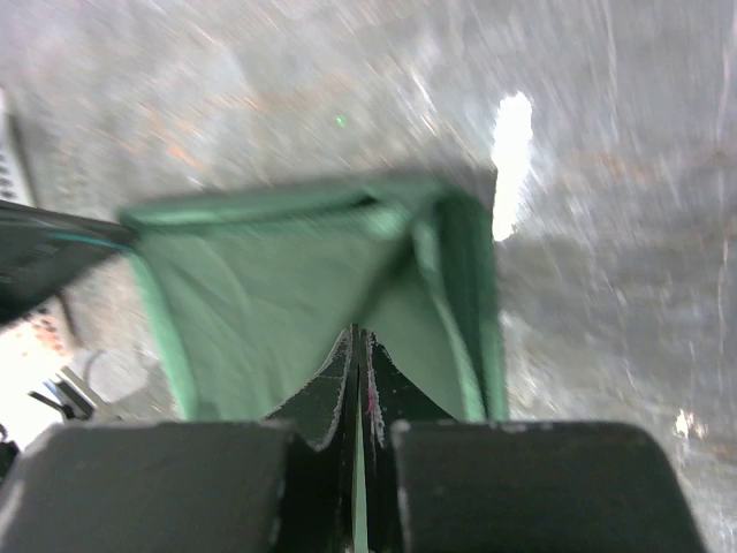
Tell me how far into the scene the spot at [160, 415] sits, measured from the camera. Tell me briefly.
Looks like 388 mm.
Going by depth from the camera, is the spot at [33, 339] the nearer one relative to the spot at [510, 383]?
no
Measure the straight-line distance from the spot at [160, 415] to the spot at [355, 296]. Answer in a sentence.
I'd say 284 mm.
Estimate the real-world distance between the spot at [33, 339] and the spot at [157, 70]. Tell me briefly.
approx 332 mm
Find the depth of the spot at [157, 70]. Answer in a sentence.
Its depth is about 225 mm.
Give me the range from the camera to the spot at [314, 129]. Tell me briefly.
Roughly 175 mm.
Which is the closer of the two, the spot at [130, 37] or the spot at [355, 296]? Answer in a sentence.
The spot at [355, 296] is closer.
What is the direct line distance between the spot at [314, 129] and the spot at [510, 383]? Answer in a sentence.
My estimate is 119 mm.
